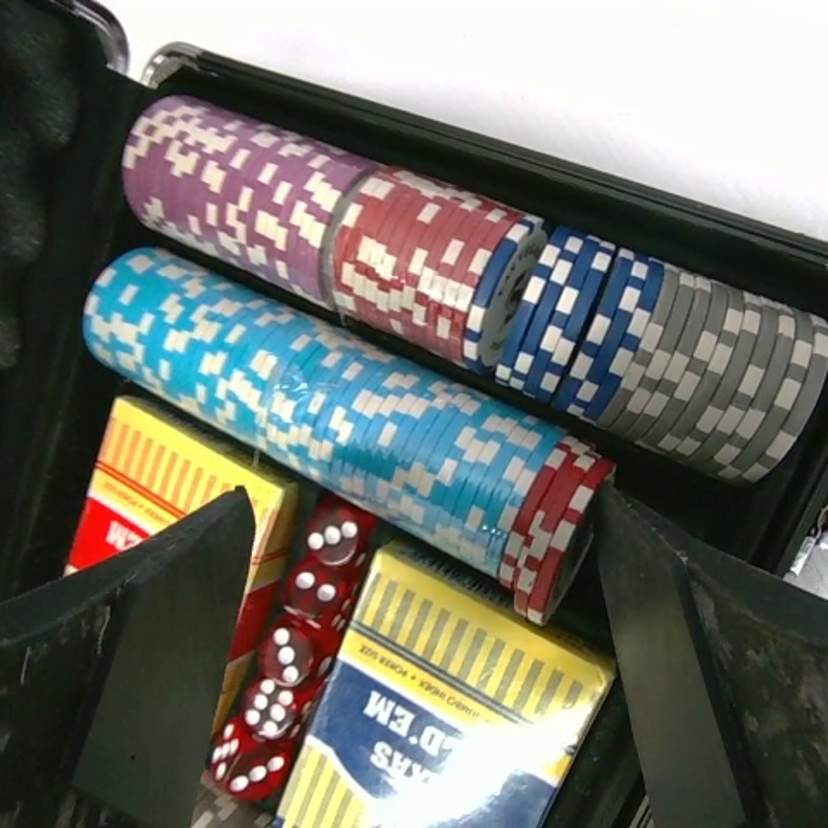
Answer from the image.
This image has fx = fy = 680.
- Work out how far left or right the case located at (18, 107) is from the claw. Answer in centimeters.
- left: 10.8 cm
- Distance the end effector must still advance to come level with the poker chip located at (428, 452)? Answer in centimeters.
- approx. 1.2 cm
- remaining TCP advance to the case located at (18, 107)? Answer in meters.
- approx. 0.098 m
